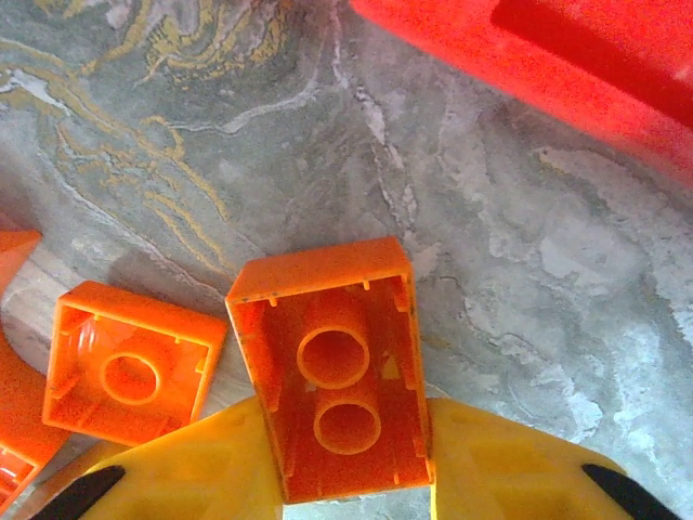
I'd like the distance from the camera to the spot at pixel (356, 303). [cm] 9
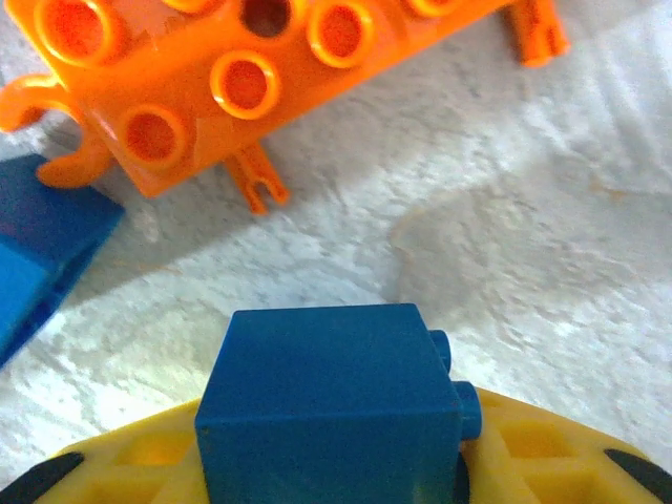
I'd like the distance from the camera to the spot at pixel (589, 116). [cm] 9
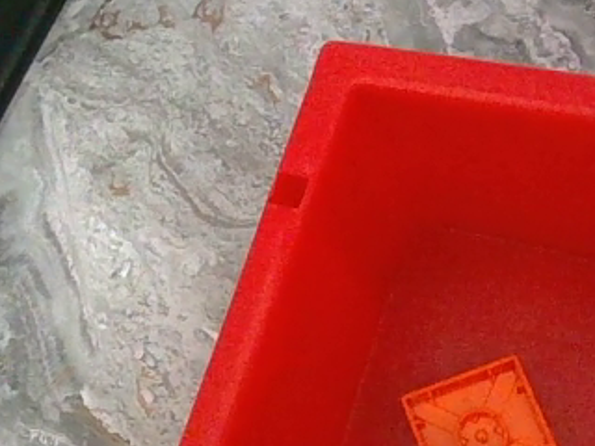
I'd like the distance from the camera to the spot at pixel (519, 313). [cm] 20
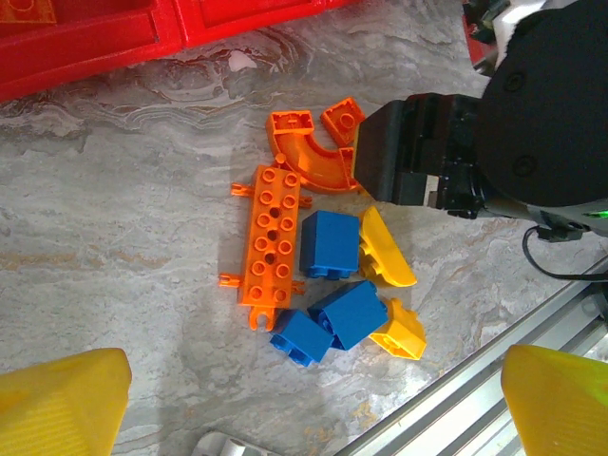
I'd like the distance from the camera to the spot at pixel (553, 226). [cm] 18
